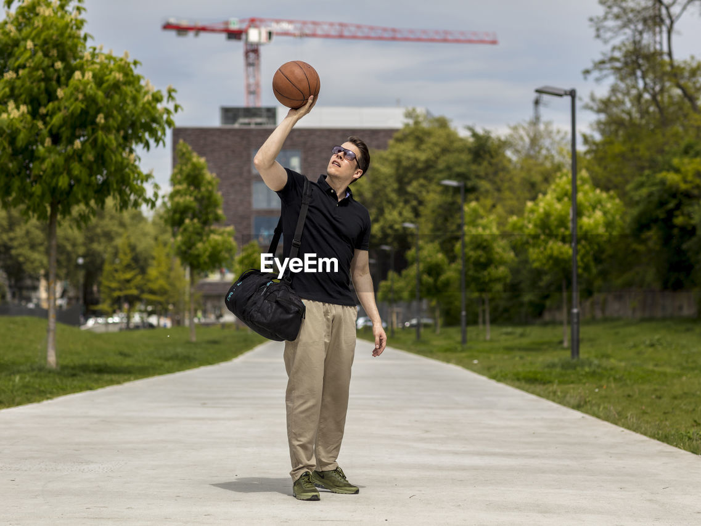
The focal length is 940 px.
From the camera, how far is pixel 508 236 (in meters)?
50.1

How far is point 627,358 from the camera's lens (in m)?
26.1

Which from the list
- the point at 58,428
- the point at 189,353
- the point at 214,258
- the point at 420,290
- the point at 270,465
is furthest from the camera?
the point at 420,290

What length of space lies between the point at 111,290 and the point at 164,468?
74629 mm

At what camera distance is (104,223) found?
80029 mm

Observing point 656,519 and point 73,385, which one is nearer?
point 656,519

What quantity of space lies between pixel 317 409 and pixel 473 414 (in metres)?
6.07

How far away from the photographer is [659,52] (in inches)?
1891

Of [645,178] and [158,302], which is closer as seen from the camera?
[645,178]

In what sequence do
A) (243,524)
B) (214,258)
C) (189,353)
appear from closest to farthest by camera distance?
(243,524)
(189,353)
(214,258)

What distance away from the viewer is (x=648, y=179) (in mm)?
44795

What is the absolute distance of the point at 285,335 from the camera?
5305mm

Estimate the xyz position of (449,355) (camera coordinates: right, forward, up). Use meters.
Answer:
(3.28, 31.30, -3.08)

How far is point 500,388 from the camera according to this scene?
51.3 feet

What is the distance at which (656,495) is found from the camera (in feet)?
19.0

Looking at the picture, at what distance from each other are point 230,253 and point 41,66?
79.3ft

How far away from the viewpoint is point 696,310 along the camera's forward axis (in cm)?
4278

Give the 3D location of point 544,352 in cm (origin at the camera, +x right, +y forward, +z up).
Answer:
(645, 3131, -298)

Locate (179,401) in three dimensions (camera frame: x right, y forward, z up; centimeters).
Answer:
(-221, 1216, -179)

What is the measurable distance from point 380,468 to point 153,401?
19.5 ft

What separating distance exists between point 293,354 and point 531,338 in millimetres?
39329

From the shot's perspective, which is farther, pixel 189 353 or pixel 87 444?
pixel 189 353

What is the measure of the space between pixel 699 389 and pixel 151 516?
12.9 meters
